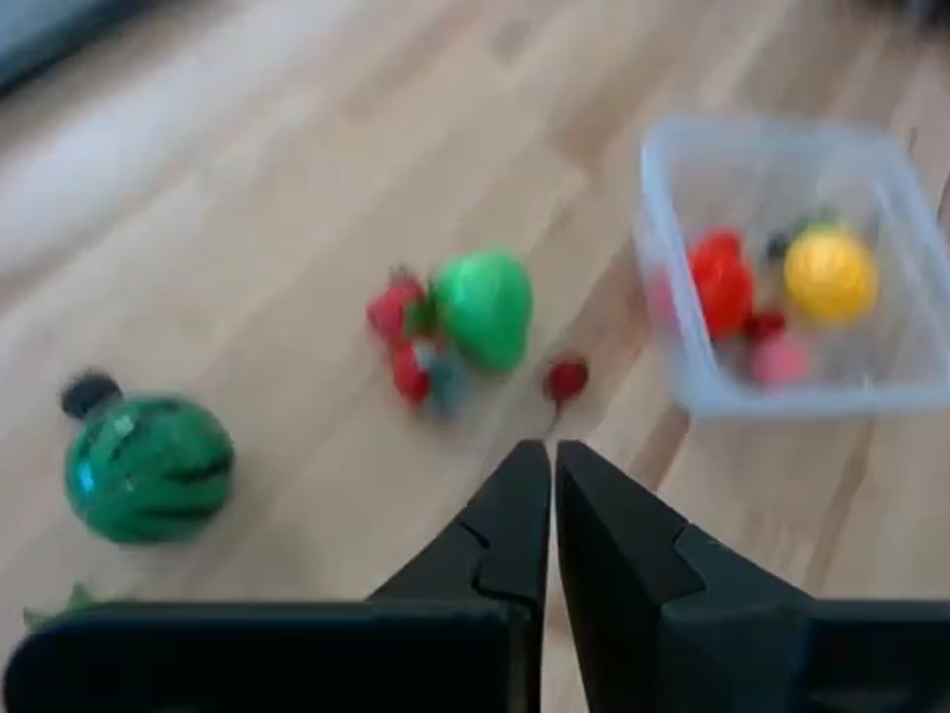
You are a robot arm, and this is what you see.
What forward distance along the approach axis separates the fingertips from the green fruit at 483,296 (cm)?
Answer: 21
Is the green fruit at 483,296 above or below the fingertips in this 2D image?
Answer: above
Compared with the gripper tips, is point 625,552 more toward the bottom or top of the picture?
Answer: bottom
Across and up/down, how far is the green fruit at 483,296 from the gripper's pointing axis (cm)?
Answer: left by 2 / down by 2
